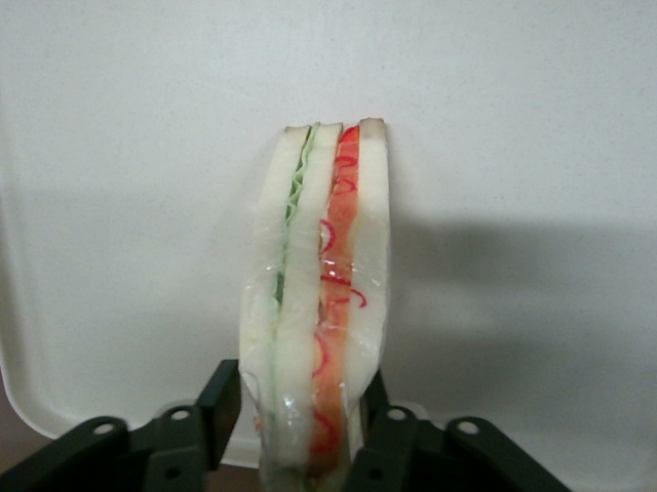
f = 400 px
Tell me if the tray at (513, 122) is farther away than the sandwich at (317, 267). yes
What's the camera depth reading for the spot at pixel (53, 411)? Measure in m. About 0.246 m.
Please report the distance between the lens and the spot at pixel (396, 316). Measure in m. Roughly 0.199 m.
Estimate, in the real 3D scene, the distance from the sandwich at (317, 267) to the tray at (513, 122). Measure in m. roughly 0.107 m
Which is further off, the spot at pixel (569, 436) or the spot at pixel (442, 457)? The spot at pixel (569, 436) is further away.
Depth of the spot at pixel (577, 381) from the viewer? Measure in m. Around 0.194 m.
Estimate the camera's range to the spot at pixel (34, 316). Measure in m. 0.231 m, roughly.
